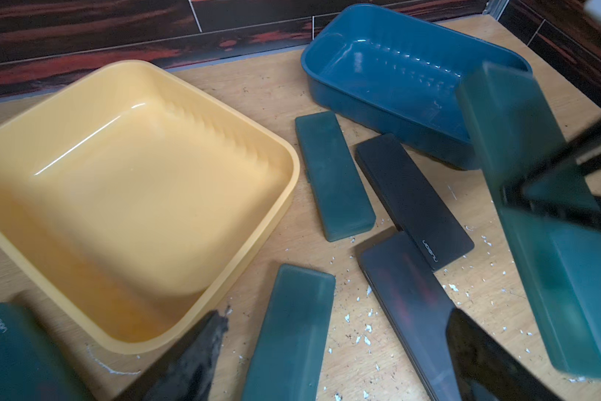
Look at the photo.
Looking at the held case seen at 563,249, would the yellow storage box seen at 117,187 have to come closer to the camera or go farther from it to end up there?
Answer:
closer
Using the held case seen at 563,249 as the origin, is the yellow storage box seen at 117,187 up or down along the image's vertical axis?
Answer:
up
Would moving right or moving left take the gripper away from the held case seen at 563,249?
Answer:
left
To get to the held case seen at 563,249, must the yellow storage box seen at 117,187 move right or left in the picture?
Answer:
right
